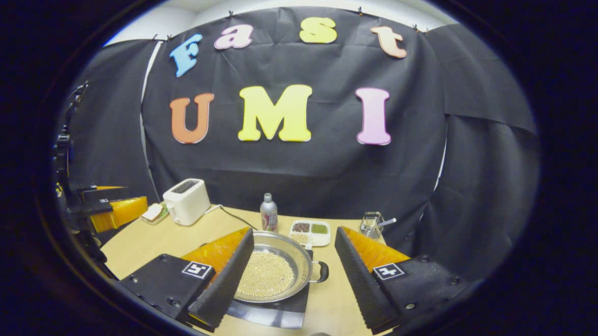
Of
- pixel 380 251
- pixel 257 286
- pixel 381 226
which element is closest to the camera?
pixel 380 251

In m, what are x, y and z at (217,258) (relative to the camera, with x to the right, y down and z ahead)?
(-0.053, 0.068, 0.083)

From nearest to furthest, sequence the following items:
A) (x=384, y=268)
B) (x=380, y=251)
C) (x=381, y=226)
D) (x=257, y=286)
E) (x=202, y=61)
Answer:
(x=384, y=268) → (x=380, y=251) → (x=257, y=286) → (x=381, y=226) → (x=202, y=61)

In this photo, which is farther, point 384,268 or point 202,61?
point 202,61

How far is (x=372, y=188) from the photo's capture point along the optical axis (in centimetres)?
75.6

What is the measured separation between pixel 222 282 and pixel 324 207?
2.612 feet

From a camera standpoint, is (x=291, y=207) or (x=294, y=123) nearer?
(x=294, y=123)

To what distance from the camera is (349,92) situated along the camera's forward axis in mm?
671

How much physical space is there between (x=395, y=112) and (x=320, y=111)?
365 millimetres

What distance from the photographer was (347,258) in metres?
0.104

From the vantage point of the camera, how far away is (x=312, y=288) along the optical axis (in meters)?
0.344

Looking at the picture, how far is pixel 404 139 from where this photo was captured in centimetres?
66.7

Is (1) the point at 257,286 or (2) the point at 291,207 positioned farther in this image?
(2) the point at 291,207

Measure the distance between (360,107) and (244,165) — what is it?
2.101 feet

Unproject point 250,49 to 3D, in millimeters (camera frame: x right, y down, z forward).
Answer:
(-252, -711, 621)

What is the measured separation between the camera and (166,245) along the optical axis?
41.8 centimetres

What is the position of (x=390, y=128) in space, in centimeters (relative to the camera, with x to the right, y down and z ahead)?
(42.7, -21.1, 66.6)

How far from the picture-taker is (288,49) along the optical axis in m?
0.642

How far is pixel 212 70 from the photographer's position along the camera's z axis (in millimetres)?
662

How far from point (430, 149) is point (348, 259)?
34.02 inches

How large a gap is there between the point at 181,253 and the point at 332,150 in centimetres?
80.4

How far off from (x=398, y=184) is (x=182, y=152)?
1218 millimetres

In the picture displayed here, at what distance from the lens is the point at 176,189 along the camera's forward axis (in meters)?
0.590
